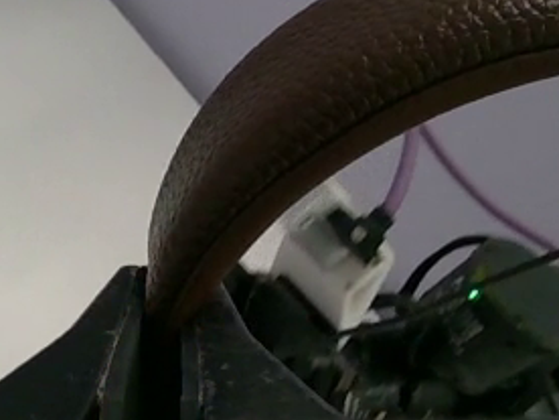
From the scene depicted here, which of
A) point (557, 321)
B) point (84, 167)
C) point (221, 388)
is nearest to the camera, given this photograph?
point (221, 388)

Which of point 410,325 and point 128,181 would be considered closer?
point 410,325

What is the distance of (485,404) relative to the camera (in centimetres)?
41.0

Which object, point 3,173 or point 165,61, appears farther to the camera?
point 165,61

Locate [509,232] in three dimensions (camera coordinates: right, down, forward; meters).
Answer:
(0.235, 0.023, 0.845)

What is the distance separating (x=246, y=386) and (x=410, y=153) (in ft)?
2.566

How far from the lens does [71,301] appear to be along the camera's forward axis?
2.109 ft

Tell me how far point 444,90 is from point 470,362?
0.960 ft

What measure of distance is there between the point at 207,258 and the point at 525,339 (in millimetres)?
277

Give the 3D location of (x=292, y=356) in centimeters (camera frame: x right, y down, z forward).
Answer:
(0.5, 6.1, 33.5)

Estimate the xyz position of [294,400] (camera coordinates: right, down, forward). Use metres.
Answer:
(0.001, 0.020, 0.086)

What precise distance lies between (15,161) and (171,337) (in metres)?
0.614

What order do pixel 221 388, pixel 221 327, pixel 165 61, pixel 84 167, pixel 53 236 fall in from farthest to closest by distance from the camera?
pixel 165 61 > pixel 84 167 > pixel 53 236 > pixel 221 327 > pixel 221 388

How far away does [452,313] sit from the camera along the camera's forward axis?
0.369 meters

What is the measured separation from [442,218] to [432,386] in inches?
19.95

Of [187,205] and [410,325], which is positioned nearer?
[187,205]

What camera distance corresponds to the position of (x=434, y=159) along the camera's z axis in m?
0.856

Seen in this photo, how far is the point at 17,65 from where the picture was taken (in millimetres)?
760

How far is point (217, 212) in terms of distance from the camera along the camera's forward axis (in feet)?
0.356

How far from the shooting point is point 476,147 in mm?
824

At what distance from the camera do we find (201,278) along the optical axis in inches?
4.44

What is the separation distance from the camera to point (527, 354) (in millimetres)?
362
